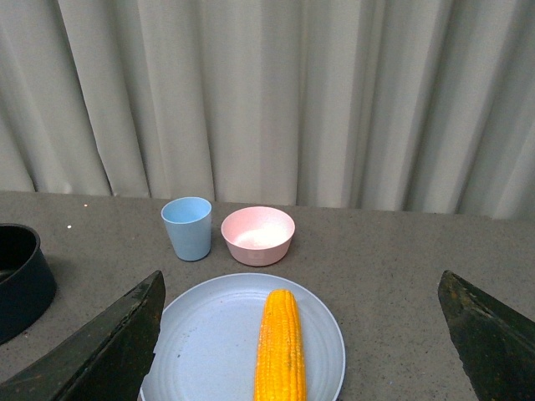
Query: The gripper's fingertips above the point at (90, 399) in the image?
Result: Yes.
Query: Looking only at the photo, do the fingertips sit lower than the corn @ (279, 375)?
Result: No.
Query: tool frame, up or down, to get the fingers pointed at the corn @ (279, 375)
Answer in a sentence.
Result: For pointing at the corn @ (279, 375), the required vertical shift in the tool frame is down.
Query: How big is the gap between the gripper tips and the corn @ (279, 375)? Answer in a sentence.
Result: The straight-line distance between the gripper tips and the corn @ (279, 375) is 26 cm.
